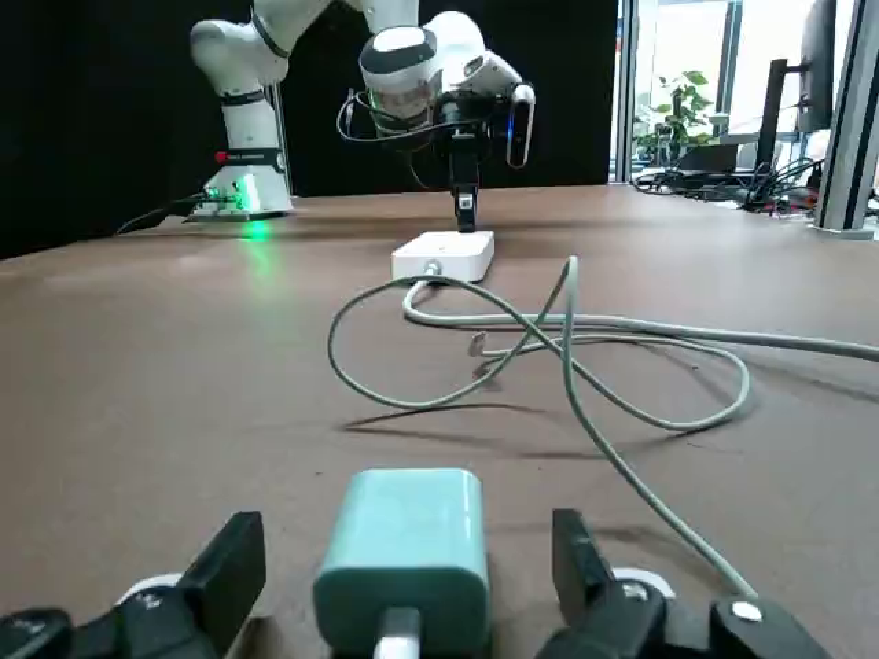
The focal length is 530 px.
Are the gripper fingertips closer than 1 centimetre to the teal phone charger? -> no
